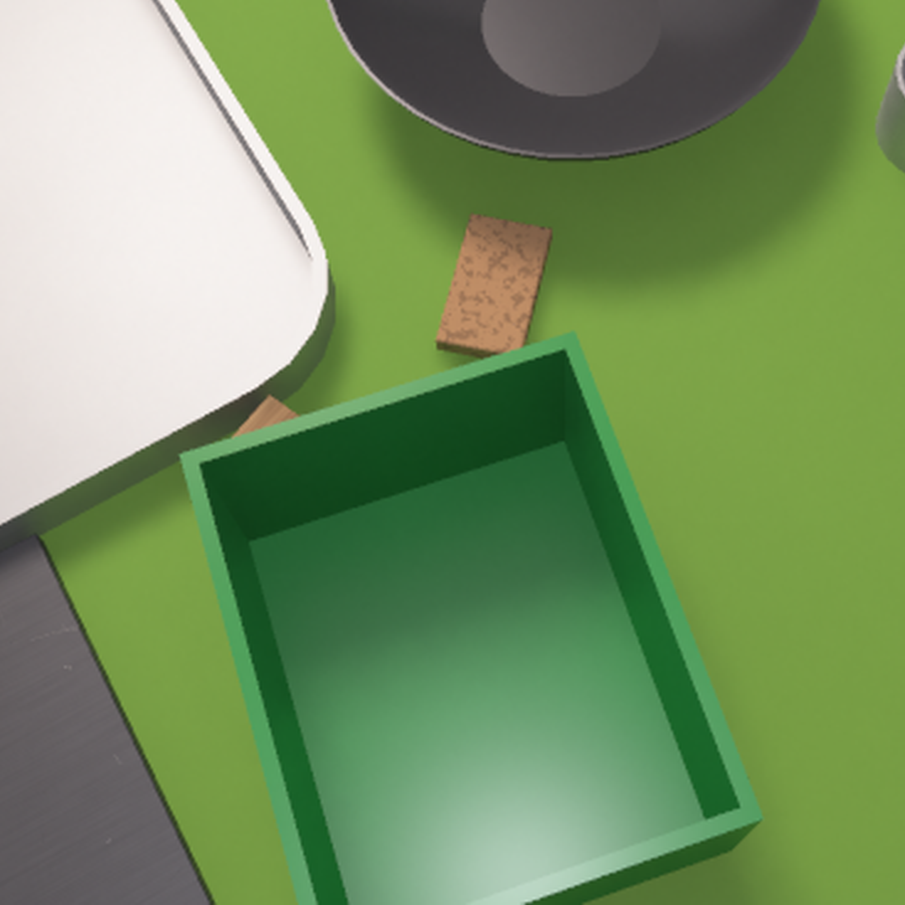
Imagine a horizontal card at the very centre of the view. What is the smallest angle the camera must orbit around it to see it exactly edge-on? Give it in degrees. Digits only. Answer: 69
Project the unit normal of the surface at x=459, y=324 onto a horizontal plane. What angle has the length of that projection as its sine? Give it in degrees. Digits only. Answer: 0
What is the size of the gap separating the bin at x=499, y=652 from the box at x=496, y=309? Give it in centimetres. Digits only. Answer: 3.4
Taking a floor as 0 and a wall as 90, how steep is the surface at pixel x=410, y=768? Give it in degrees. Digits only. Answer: 0
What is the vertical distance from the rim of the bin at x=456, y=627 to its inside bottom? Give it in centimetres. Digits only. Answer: 8.8
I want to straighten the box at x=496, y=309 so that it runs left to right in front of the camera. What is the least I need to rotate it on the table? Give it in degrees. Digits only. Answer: 76
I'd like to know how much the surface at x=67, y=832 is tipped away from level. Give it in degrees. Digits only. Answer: 0
